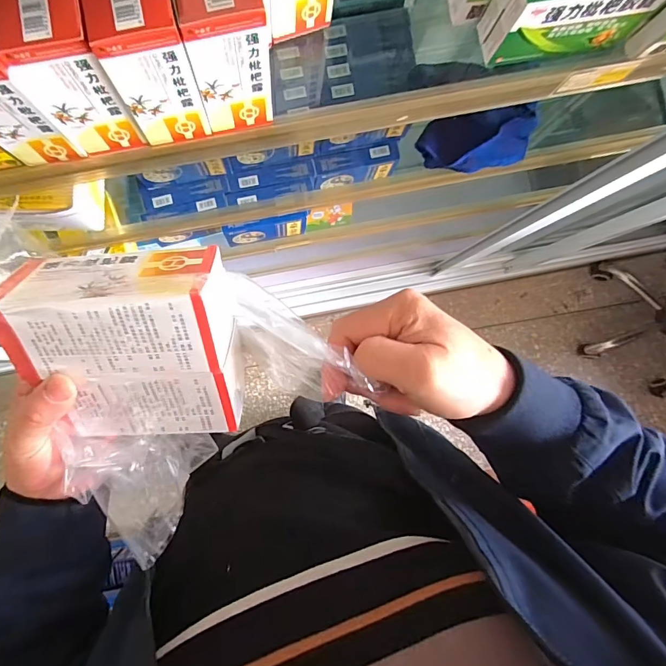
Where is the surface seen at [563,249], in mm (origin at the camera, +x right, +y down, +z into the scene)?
(600, -224, 1185)

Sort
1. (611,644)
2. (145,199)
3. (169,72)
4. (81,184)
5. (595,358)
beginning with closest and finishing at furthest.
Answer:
(611,644) → (169,72) → (81,184) → (145,199) → (595,358)

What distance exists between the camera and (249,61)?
11.89 inches

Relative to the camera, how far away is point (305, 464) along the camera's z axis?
331 mm

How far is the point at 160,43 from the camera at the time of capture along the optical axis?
0.262m

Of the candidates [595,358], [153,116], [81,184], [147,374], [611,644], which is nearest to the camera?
[611,644]

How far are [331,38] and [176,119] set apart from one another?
403 mm

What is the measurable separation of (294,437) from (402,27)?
61.7 centimetres

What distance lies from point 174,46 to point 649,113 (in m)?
0.992

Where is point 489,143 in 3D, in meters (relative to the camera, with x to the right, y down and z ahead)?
(0.203, -0.251, 0.579)

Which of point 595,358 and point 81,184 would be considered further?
point 595,358

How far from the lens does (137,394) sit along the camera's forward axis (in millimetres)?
257

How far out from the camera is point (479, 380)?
0.253 metres

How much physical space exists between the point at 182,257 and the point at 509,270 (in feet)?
4.083

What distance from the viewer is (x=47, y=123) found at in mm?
309

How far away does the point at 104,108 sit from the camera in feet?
1.028

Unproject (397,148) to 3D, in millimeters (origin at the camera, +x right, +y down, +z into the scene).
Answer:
(105, -316, 728)

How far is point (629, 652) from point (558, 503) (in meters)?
0.103

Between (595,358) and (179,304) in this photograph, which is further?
(595,358)

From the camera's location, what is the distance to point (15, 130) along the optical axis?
12.19 inches

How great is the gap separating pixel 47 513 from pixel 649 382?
174.6cm

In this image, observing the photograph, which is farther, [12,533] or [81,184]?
[81,184]

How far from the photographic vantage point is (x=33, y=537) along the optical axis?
0.268m
